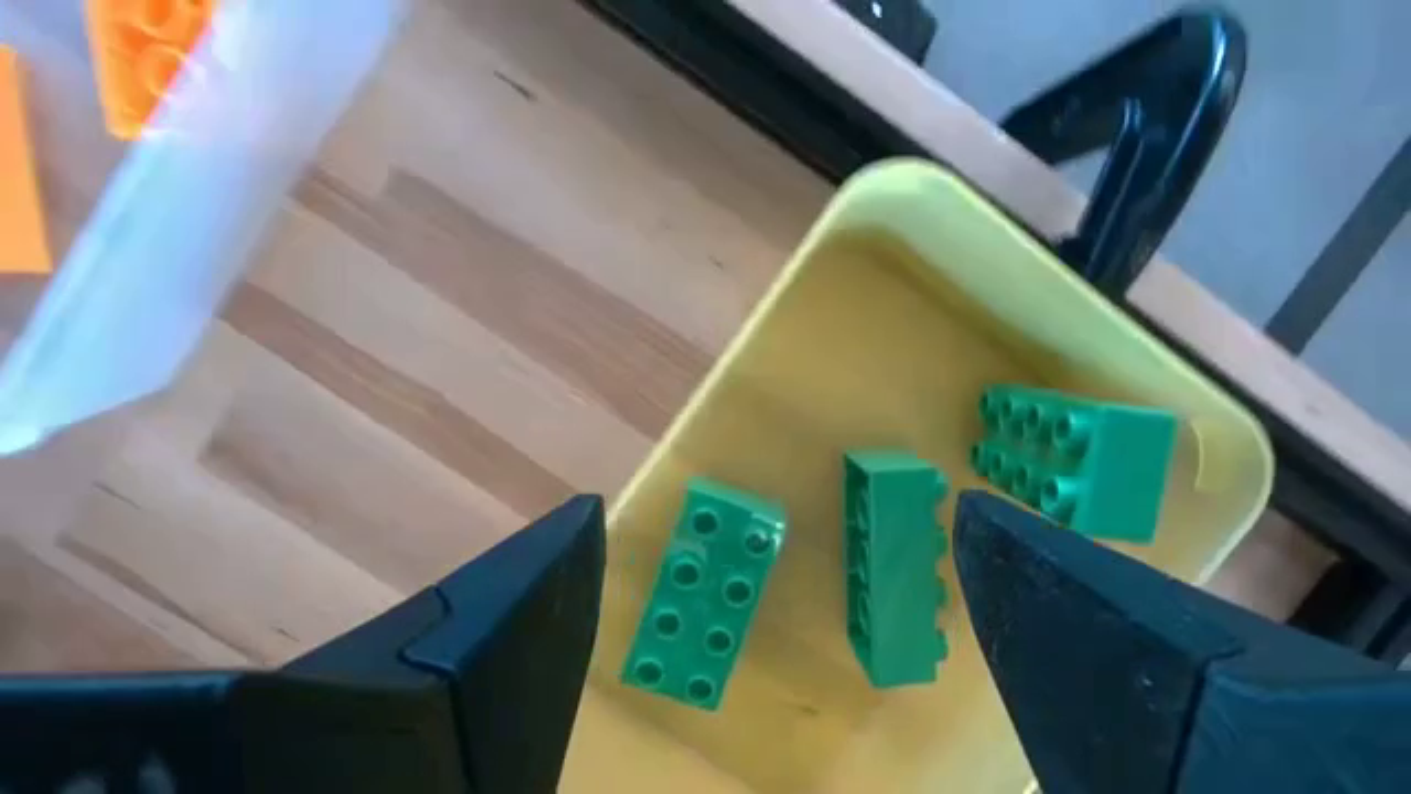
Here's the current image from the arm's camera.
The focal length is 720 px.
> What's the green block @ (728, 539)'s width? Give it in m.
0.031 m.
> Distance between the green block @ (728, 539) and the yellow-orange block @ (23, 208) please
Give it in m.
0.224 m.
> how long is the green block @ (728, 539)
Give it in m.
0.065 m.
